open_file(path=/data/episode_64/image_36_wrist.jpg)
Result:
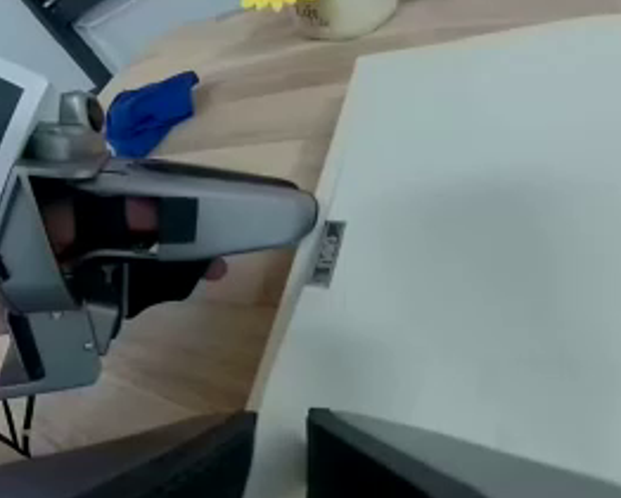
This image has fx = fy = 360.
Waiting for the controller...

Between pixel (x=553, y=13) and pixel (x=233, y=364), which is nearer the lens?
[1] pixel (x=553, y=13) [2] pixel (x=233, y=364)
[2] pixel (x=233, y=364)
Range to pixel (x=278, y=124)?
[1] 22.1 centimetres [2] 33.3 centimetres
[2] 33.3 centimetres
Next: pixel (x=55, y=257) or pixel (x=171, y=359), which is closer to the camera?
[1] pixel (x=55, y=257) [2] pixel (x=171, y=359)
[1] pixel (x=55, y=257)
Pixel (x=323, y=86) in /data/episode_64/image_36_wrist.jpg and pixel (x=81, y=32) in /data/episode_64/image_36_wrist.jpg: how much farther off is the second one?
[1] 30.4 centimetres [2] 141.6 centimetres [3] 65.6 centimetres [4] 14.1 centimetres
[3] 65.6 centimetres
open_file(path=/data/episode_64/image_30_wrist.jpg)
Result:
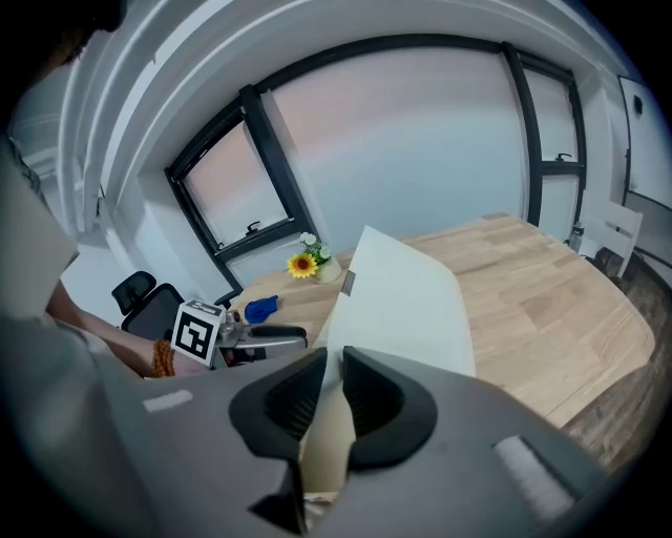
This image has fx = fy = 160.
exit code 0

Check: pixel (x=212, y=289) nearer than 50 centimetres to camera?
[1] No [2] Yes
[1] No
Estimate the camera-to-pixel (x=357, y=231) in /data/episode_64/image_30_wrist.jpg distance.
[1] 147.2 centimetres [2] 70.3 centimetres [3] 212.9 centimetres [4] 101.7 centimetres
[4] 101.7 centimetres
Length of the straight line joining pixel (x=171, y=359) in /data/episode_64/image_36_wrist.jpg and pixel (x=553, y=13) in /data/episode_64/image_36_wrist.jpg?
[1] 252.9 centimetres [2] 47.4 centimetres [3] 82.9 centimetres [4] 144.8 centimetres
[2] 47.4 centimetres
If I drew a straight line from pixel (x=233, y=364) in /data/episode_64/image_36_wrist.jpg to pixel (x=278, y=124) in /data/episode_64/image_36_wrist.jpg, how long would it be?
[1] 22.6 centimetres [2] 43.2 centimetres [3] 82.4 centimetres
[1] 22.6 centimetres
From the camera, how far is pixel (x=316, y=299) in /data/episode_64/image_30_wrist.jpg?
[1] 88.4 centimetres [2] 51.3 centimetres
[2] 51.3 centimetres
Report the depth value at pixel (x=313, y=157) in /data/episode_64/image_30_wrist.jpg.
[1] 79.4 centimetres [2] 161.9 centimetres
[1] 79.4 centimetres
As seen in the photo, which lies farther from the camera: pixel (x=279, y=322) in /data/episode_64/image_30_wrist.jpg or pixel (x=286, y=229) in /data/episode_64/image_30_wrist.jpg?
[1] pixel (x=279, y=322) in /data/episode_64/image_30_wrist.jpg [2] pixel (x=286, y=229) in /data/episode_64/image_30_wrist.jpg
[2] pixel (x=286, y=229) in /data/episode_64/image_30_wrist.jpg
